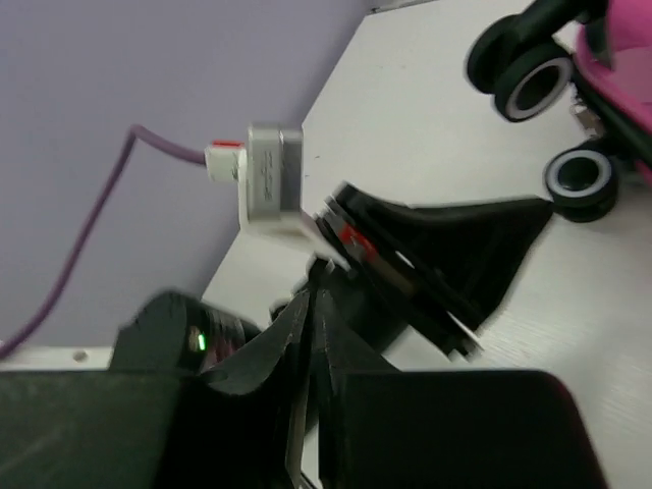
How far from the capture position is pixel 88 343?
2.129ft

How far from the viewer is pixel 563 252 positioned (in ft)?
1.194

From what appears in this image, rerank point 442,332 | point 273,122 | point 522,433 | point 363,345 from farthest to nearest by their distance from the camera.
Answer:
point 273,122 → point 442,332 → point 363,345 → point 522,433

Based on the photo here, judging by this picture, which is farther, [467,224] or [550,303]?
[550,303]

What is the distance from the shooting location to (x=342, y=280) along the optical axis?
0.206 metres

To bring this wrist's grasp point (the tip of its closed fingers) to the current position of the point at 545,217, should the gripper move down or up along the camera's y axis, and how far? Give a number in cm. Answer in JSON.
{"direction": "up", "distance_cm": 3.8}

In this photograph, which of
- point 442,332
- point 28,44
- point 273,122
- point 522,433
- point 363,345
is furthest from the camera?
point 273,122

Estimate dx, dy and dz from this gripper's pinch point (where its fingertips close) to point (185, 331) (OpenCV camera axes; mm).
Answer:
(-51, 12, 6)

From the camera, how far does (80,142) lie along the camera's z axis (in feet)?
1.862

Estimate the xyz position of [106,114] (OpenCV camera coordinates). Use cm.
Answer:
(-32.9, -20.3, 57.7)

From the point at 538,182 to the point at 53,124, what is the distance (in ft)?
2.056

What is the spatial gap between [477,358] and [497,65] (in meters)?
0.253

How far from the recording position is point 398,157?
1.828 feet

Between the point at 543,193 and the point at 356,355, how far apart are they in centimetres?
38.8

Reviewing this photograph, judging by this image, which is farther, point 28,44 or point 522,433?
point 28,44

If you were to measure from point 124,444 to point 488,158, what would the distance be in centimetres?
49.2

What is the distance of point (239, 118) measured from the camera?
2.299 feet

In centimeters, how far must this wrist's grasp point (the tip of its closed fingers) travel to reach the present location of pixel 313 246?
5.3

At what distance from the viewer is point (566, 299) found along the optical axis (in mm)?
347

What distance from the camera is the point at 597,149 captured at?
32.9cm

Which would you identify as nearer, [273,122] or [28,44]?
[28,44]

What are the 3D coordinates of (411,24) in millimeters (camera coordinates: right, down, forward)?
(147, -404, 696)

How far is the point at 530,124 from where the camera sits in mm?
445

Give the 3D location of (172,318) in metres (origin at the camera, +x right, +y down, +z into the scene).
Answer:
(-0.065, 0.028, 0.166)

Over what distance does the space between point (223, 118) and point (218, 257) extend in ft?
0.824

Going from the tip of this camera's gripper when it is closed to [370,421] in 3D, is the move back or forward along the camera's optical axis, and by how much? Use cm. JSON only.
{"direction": "back", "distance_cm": 12.0}

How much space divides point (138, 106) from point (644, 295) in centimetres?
66.9
